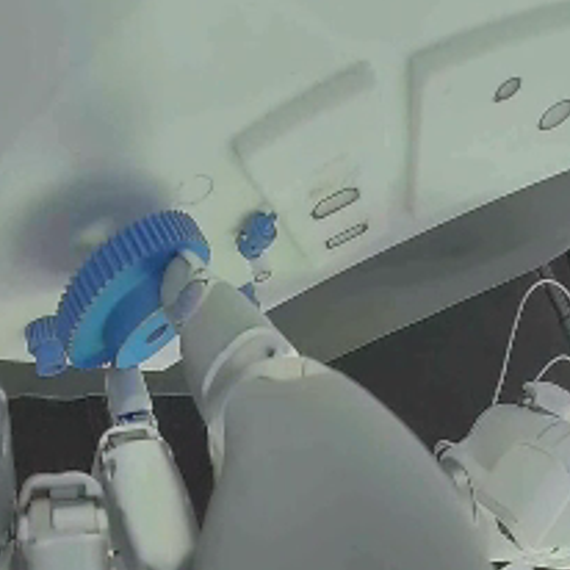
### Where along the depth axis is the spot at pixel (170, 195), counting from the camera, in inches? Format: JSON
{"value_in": 5.6}

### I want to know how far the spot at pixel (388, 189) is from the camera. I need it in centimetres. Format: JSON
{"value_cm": 19.3}

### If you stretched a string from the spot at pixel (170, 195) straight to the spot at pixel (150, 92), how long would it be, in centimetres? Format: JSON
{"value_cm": 4.5}

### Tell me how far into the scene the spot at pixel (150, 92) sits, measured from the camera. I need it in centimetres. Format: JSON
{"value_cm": 10.0}

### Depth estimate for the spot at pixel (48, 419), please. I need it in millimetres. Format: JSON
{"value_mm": 701}

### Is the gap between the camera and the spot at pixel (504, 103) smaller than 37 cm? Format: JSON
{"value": true}

